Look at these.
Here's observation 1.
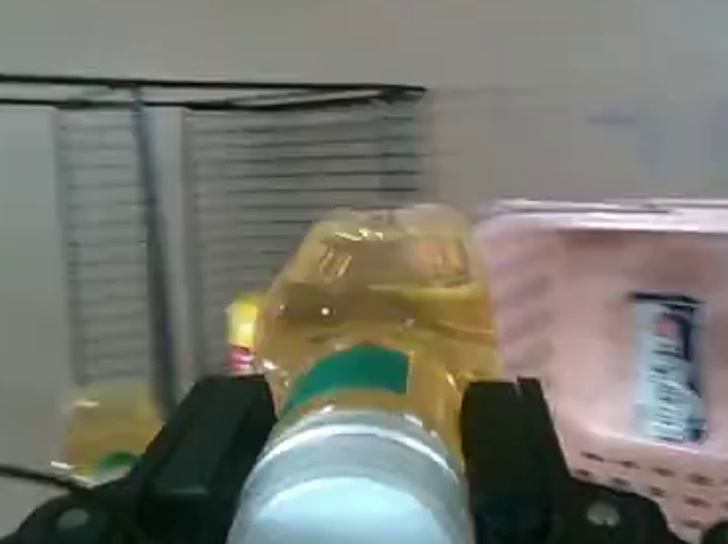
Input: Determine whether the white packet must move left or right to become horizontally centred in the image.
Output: left
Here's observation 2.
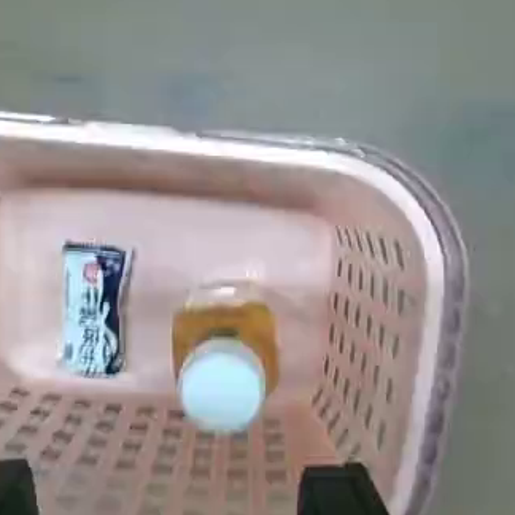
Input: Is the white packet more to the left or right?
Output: left
